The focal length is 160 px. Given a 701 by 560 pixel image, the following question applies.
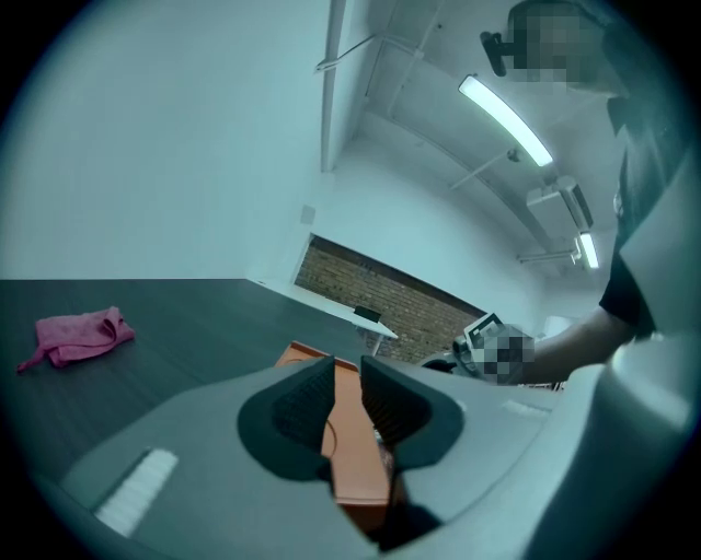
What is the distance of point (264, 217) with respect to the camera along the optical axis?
940mm

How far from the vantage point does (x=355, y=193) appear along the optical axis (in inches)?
72.74

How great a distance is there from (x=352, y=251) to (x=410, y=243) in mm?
728

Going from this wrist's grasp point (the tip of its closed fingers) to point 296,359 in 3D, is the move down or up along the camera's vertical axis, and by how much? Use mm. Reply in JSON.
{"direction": "down", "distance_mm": 76}

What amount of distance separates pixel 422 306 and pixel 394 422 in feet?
7.647

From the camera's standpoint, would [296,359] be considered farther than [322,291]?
No

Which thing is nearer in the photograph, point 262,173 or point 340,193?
point 262,173

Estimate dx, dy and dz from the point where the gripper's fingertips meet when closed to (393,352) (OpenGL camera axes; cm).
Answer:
(64.9, -94.3, -199.5)

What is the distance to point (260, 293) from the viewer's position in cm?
82.0

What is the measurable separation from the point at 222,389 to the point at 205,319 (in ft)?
1.337

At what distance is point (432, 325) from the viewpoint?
2175 mm

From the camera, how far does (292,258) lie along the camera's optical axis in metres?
1.707

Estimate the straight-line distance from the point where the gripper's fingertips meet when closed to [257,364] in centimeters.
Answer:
28.0

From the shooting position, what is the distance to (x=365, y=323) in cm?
125.7

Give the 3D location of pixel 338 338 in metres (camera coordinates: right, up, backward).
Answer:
(-0.027, -0.239, -0.653)

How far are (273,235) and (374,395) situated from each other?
1.310 m

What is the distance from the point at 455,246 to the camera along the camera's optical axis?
2.046 metres

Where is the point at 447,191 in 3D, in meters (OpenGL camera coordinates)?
(1.494, 1.295, -2.041)

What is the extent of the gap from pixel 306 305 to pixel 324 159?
143.2 cm

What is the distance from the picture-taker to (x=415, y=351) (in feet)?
7.054

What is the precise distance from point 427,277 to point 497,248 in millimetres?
1601

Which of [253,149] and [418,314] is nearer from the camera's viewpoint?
[253,149]

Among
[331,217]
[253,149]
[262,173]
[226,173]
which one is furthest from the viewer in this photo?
[331,217]

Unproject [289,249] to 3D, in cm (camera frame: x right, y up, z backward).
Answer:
(-59.0, 31.9, -168.9)

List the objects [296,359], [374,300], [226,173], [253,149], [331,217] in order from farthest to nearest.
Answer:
1. [374,300]
2. [331,217]
3. [253,149]
4. [226,173]
5. [296,359]

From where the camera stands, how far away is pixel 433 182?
6.586 feet

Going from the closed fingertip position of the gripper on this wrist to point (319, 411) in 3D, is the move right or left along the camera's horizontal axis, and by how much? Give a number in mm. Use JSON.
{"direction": "left", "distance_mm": 25}
